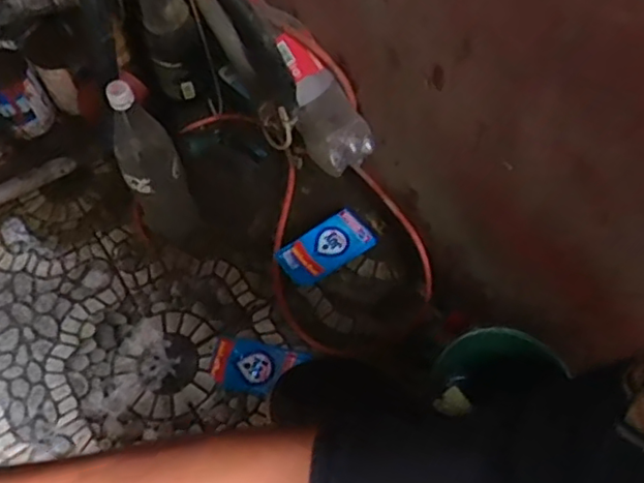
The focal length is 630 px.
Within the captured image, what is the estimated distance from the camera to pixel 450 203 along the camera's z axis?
2.783 ft

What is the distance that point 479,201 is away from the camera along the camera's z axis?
0.781 meters

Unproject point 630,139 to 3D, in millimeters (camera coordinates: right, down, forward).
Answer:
(248, -82, 508)

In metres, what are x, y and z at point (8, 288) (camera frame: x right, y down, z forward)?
(-0.507, 0.075, 1.029)

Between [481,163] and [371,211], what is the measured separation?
1.293ft

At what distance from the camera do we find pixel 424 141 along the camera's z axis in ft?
2.693

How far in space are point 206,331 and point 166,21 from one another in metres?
0.498

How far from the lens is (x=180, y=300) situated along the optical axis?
3.309 ft

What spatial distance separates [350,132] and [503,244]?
255 mm

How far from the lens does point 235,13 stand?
0.708 m

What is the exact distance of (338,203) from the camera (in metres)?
1.112

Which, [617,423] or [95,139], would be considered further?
[95,139]

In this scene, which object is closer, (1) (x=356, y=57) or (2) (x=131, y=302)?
(1) (x=356, y=57)

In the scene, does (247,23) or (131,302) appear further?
(131,302)

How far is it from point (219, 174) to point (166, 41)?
0.233 metres

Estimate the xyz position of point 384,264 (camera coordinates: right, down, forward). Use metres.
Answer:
(0.100, 0.037, 1.016)

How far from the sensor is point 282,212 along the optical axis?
1.053 m

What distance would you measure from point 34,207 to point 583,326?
89.5 cm

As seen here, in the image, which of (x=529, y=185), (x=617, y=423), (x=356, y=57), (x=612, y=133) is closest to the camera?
(x=617, y=423)

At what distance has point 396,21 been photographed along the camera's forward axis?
0.750 metres

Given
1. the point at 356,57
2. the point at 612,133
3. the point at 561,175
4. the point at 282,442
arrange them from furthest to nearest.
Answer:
the point at 356,57
the point at 561,175
the point at 612,133
the point at 282,442

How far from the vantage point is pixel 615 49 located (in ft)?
1.621

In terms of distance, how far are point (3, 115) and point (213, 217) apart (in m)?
0.404
